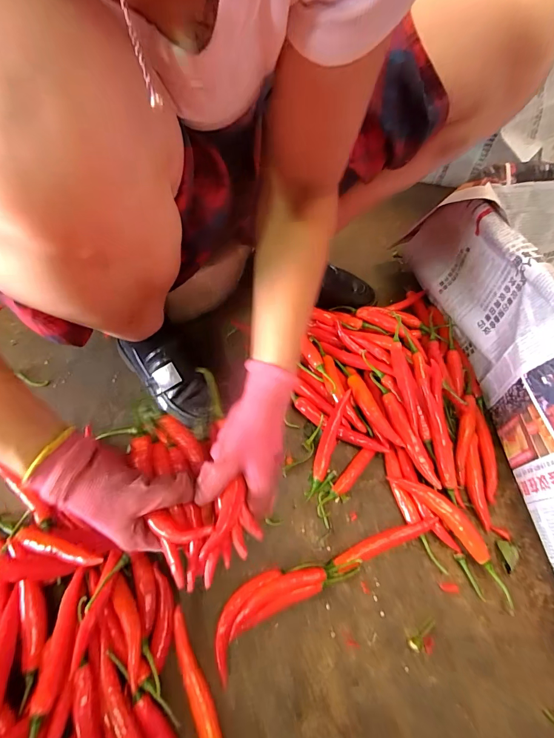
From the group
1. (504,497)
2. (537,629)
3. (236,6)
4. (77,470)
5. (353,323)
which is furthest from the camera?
(353,323)

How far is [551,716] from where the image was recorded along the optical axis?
36.8 cm

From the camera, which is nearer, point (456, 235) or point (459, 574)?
point (459, 574)

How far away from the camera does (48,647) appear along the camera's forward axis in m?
0.357

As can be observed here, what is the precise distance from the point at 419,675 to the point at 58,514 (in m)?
0.459

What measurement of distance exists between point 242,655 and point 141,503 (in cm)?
23.3

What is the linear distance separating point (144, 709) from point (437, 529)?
0.373m

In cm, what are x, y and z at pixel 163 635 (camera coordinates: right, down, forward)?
(-12.3, 29.1, 38.6)

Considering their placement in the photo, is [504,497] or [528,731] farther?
[504,497]

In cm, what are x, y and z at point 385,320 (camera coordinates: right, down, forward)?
(18.1, -8.1, 59.4)

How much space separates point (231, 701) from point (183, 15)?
1.856 ft

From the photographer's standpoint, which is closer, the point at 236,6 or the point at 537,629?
the point at 236,6

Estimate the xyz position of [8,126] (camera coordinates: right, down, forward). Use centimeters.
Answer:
(-11.2, -10.1, 14.8)

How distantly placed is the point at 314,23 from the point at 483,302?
444 mm

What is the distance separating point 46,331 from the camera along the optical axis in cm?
38.0

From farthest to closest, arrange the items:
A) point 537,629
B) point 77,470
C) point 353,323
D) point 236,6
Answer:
1. point 353,323
2. point 537,629
3. point 77,470
4. point 236,6

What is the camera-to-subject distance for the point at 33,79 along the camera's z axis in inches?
5.67

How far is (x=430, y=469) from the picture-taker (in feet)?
1.559

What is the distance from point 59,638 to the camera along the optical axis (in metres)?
0.354

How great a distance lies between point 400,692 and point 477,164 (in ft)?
3.289

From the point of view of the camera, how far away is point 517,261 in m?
0.431

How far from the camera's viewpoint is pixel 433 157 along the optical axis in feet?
1.262

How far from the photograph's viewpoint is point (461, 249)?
0.537m
